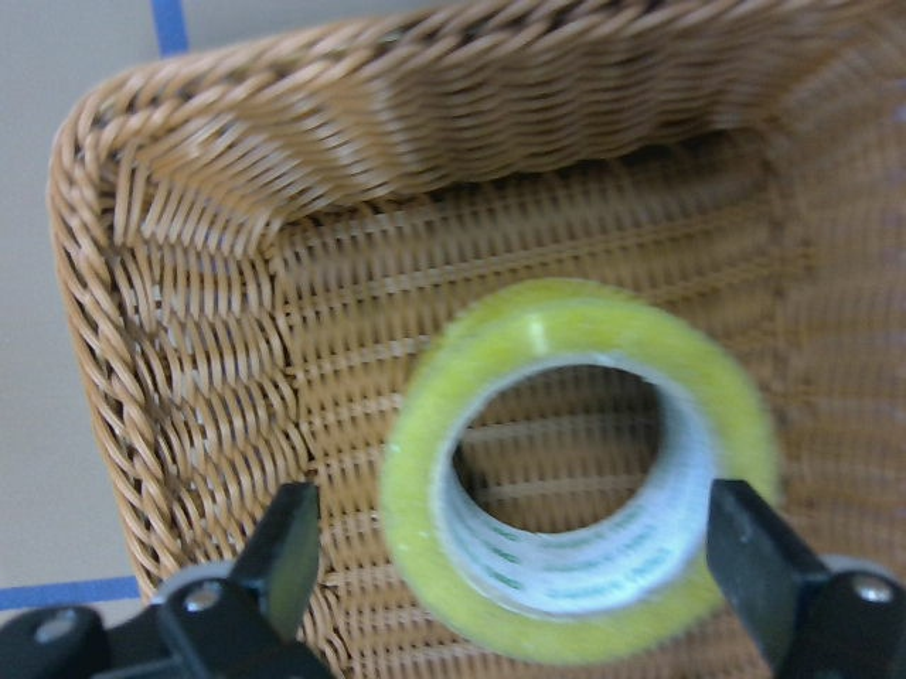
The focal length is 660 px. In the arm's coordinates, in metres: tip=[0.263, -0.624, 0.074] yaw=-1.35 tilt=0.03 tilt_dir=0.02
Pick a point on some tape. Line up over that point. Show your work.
Tape: pixel (596, 593)
Where the gripper would land: (501, 416)
Gap right in the image ~ 0.026 m
Gap up in the image ~ -0.043 m
Image right, in the arm's axes = (cos(yaw), sin(yaw)) = (cos(-1.35), sin(-1.35)) = (0.219, -0.976)
Image up, in the arm's axes = (-sin(yaw), cos(yaw)) = (0.976, 0.219)
Move = gap right * image right + gap up * image up = 0.026 * (0.219, -0.976) + (-0.043) * (0.976, 0.219) = (-0.036, -0.035) m
New position = tip + move = (0.263, -0.624) + (-0.036, -0.035) = (0.227, -0.659) m
Length of the move = sqrt((-0.036)**2 + (-0.035)**2) = 0.050 m
Already lined up (within 0.02 m)? 0.050 >= 0.02, so no
